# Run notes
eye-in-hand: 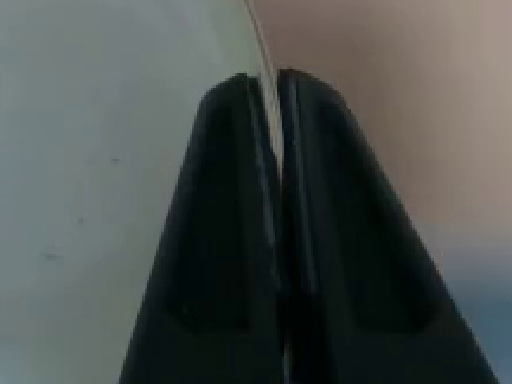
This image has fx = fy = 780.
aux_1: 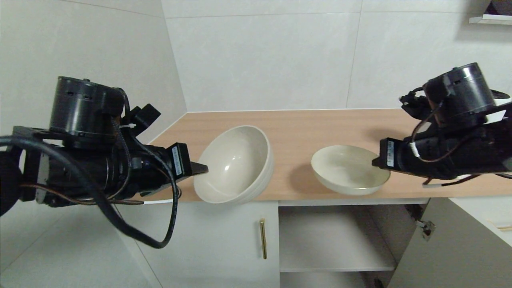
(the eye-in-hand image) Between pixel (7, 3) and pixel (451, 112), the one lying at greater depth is pixel (451, 112).
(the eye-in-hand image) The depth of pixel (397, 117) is 21 centimeters.
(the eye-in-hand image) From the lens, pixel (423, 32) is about 22 centimeters away.
